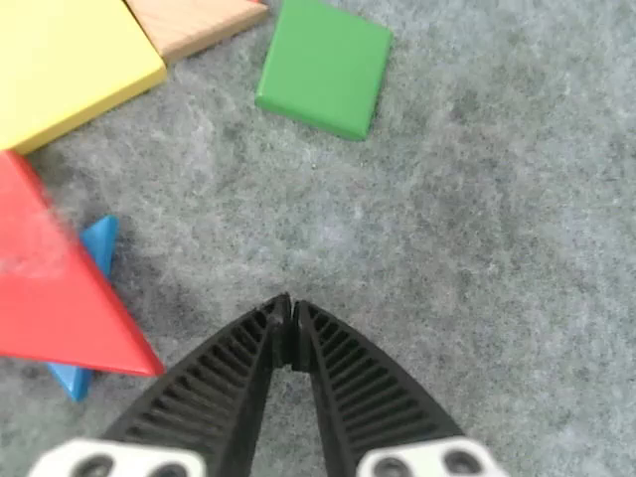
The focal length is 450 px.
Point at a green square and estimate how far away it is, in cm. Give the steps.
Position in the image: (324, 66)
Edge pixels: (268, 50), (382, 83)
Size in pixels = √((382 - 268)² + (83 - 50)²) = 119 px
True size ≈ 3.5 cm
Depth = focal length × true size / size in pixels = 450 × 3.5 / 119 = 13.2 cm
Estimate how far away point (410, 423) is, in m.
0.082
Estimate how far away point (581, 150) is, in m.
0.156
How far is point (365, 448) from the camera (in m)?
0.078
